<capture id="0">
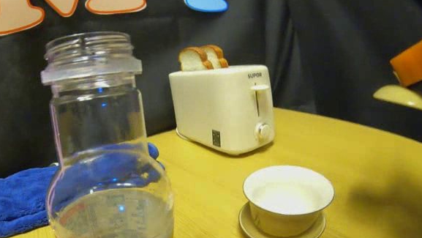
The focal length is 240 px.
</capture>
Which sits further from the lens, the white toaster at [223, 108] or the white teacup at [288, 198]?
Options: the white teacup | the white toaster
the white toaster
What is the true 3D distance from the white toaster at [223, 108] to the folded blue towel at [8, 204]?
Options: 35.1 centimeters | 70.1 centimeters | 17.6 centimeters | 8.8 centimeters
35.1 centimeters
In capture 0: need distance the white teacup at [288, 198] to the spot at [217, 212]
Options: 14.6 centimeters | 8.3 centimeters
8.3 centimeters
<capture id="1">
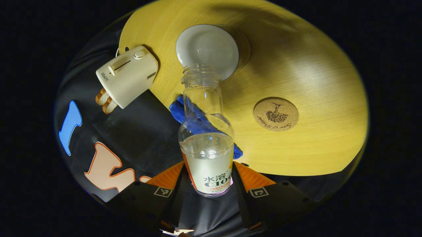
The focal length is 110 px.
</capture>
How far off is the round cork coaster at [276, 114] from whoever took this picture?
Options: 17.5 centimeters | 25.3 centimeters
17.5 centimeters
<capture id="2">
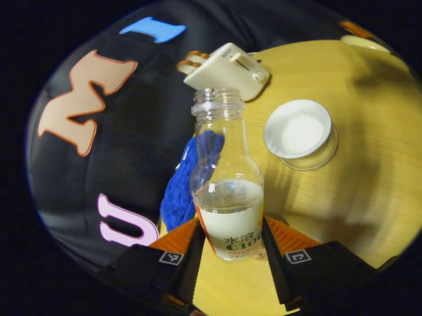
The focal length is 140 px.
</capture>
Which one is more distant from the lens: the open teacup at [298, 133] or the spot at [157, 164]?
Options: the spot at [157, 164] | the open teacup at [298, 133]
the spot at [157, 164]
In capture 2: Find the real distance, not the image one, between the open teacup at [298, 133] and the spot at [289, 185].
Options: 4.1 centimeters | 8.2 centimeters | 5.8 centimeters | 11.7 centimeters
8.2 centimeters
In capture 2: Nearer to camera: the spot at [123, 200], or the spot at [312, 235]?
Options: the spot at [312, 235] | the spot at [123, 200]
the spot at [312, 235]
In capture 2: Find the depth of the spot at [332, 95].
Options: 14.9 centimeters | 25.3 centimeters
14.9 centimeters
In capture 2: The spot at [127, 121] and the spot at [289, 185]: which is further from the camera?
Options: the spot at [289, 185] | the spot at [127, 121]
the spot at [127, 121]
